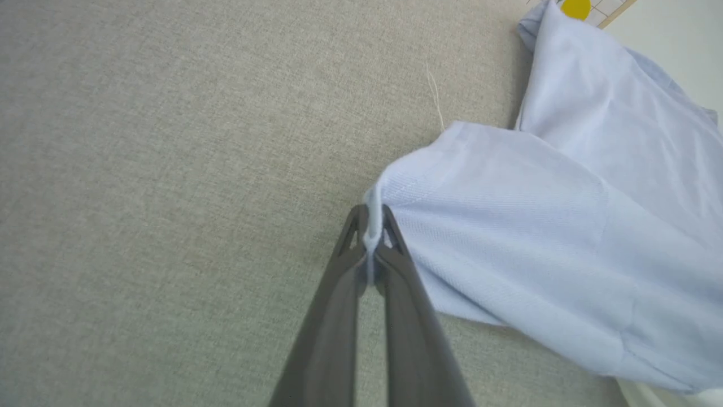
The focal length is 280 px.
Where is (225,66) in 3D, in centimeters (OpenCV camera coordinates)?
(-8.4, -8.0, 17.2)

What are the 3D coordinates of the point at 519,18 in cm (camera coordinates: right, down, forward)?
(16.5, -18.0, 27.8)

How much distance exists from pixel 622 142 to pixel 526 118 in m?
0.099

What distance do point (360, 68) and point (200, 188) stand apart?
0.133m

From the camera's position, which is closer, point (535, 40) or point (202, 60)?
point (202, 60)

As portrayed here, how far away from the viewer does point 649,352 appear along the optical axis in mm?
148

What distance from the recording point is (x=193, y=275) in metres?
0.134

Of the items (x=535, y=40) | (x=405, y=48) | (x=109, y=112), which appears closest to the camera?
(x=109, y=112)

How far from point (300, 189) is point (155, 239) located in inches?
2.98

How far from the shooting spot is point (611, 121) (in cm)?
23.4

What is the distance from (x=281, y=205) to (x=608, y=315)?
0.629ft

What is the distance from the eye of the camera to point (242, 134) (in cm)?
15.9

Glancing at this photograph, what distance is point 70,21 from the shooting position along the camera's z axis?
0.536ft

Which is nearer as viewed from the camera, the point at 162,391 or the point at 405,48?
the point at 162,391

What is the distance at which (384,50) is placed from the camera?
0.695 feet

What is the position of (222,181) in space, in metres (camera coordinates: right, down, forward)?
(-0.074, -0.007, 0.149)

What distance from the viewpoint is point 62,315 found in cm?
11.9

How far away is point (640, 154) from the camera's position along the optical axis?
0.224 m

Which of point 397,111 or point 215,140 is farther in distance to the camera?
point 397,111

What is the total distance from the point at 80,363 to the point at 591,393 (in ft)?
0.940

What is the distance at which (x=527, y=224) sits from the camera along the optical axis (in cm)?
14.6

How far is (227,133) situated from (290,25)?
0.324 ft

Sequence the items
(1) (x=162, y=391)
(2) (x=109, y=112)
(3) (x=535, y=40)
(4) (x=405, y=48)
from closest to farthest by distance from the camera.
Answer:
(1) (x=162, y=391)
(2) (x=109, y=112)
(4) (x=405, y=48)
(3) (x=535, y=40)
